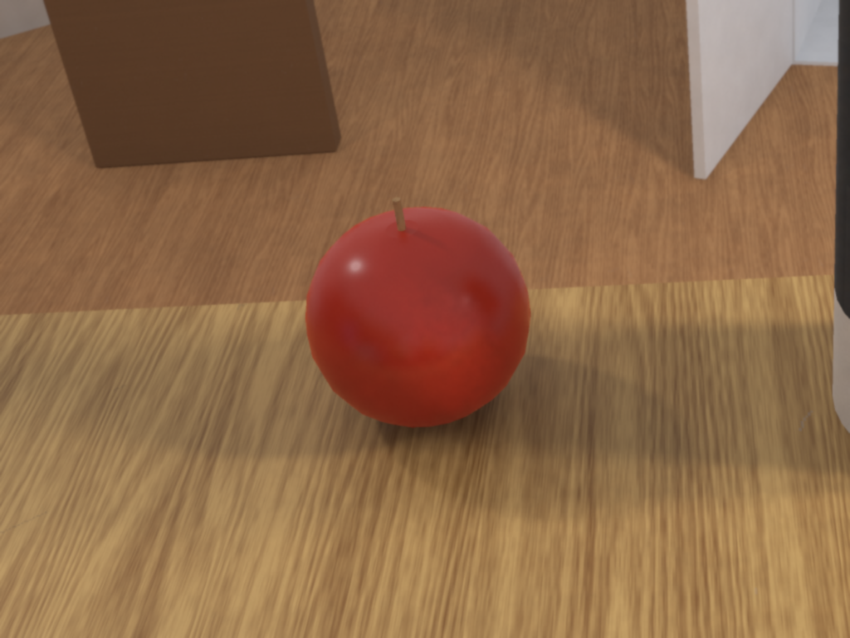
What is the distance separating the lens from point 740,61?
1.75 metres

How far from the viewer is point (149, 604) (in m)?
0.41

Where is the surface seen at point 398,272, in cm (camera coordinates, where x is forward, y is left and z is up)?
(41.6, 0.8, 1.3)

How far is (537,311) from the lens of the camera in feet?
1.62

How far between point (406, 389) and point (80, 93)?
1.60 meters

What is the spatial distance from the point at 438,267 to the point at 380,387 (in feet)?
0.13

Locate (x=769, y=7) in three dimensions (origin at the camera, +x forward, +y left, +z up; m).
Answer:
(1.811, -0.432, 0.389)

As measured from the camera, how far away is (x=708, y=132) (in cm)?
170.1

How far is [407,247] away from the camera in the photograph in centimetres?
42.1

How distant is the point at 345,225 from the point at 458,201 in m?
0.14

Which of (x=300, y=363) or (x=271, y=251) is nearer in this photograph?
(x=300, y=363)

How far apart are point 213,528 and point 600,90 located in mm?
1600

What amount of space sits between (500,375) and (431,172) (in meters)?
1.43

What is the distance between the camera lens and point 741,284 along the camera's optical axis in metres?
0.49

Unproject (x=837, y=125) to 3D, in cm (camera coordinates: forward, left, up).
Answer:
(38.2, -10.9, 5.1)

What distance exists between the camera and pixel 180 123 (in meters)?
1.92

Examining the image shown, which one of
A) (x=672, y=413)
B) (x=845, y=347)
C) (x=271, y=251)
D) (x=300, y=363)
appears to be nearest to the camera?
(x=845, y=347)

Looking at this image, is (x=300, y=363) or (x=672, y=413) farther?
(x=300, y=363)

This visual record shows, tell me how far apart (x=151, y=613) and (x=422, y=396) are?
3.85 inches

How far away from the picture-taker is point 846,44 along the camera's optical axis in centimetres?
36.0

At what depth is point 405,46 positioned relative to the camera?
2.17 metres

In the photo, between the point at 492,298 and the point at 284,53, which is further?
the point at 284,53

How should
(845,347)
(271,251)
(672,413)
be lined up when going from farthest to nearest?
(271,251) → (672,413) → (845,347)
